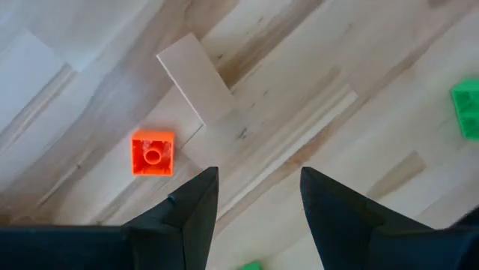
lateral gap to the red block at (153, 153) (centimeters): 8 to the left
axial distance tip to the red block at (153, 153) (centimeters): 9
